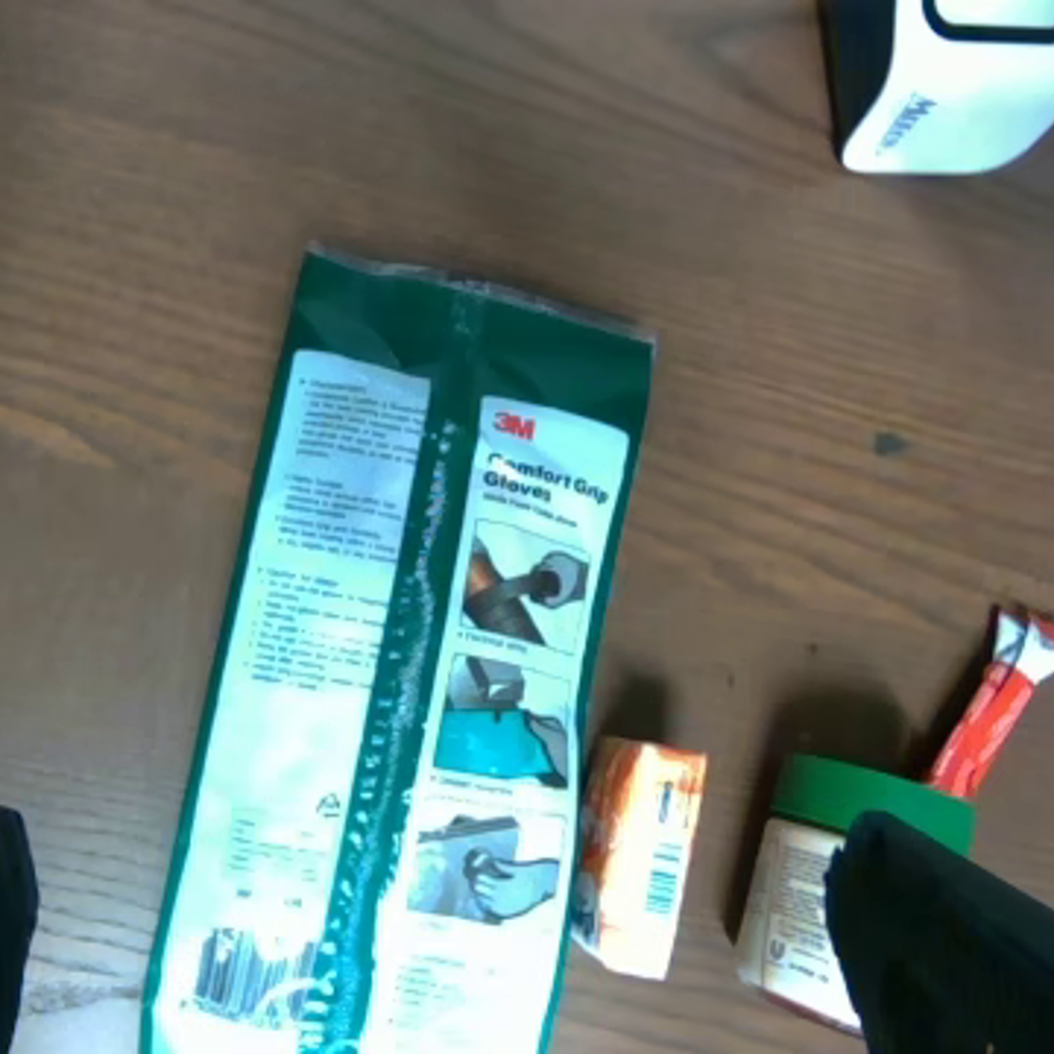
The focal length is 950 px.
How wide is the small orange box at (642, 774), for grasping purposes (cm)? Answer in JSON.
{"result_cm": 3.5}
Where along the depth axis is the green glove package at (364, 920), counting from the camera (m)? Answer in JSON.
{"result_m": 0.310}
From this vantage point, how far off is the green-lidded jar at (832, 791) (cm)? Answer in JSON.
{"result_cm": 34.7}
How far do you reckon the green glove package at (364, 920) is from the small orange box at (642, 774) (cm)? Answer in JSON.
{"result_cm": 10.5}
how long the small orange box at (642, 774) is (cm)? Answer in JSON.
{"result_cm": 7.5}
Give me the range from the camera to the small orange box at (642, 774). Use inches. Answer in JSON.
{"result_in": 12.7}
